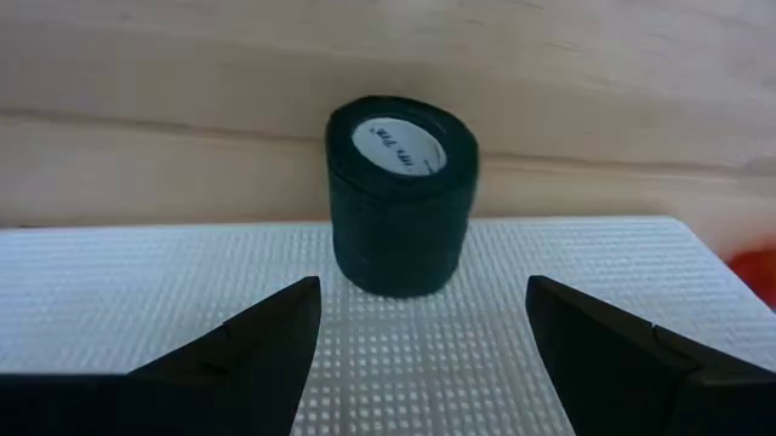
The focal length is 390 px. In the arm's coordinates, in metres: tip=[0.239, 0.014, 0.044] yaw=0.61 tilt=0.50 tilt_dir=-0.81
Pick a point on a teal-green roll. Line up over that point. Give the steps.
Teal-green roll: at (401, 196)
Going straight down, the gripper lands at: (422, 257)
Gap right in the picture ≈ -0.006 m
Gap up in the picture ≈ 0.024 m
Picture right, in the arm's axes = (cos(yaw), sin(yaw)) = (cos(0.61), sin(0.61)) = (0.820, 0.573)
Picture up, in the arm's axes = (-sin(yaw), cos(yaw)) = (-0.573, 0.820)
Move = gap right × picture right + gap up × picture up = -0.006 × (0.820, 0.573) + 0.024 × (-0.573, 0.820) = (-0.019, 0.016) m
New position = tip + move = (0.239, 0.014) + (-0.019, 0.016) = (0.220, 0.030) m
Distance to move = √((-0.019)² + 0.016²) = 0.025 m
Lined up before the move (within 0.02 m)? 0.025 ≥ 0.02, so no
